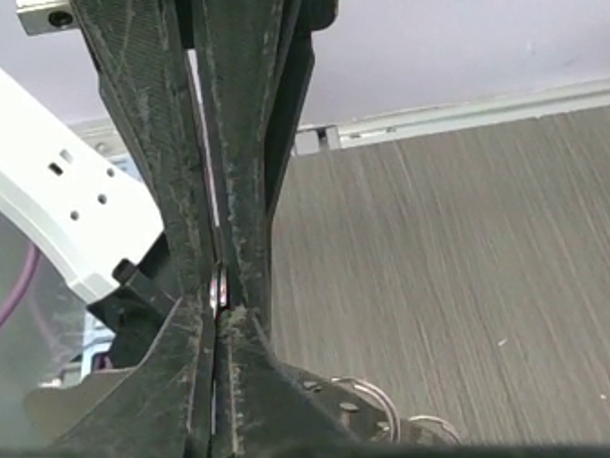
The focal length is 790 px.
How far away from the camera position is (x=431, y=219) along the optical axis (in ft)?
2.048

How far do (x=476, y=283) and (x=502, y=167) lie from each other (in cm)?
12.2

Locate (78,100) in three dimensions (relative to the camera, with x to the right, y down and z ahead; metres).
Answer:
(-0.218, -0.123, 0.734)

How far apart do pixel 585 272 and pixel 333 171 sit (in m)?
0.217

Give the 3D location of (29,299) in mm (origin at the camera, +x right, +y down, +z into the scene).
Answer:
(-221, 57, 610)

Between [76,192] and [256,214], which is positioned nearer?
[256,214]

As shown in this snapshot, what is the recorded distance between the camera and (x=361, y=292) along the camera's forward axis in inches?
22.95

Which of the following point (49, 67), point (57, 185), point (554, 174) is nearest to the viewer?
point (57, 185)

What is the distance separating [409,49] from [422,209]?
0.596ft

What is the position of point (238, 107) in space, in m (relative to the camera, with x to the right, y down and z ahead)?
(-0.012, -0.022, 0.139)

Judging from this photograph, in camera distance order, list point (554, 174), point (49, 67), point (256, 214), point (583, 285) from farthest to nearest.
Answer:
1. point (49, 67)
2. point (554, 174)
3. point (583, 285)
4. point (256, 214)

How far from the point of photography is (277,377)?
10.5 centimetres

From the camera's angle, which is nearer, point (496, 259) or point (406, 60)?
point (496, 259)

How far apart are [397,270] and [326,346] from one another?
8.5 cm

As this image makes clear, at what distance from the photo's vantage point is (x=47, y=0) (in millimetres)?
179

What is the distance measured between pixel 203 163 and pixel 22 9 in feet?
0.244

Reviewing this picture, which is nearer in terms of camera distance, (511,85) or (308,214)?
(308,214)

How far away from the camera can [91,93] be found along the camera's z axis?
729 mm

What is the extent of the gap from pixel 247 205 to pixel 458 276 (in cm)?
45.8

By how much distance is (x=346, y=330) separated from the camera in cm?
56.1

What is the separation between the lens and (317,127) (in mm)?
786

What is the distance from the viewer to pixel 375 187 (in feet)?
2.146

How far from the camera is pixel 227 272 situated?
14.7 cm
